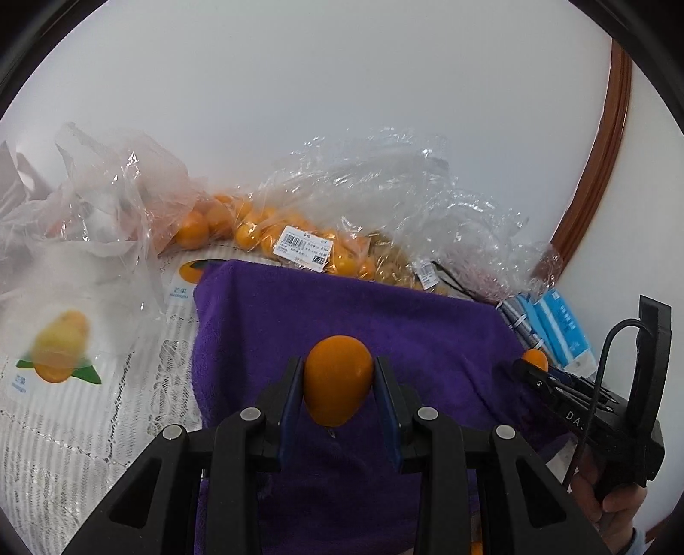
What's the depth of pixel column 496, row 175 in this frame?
That's 40.2 cm.
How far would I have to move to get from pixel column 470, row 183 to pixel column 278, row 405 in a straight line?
It's about 45.7 cm.
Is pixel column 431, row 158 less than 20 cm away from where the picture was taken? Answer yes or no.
no
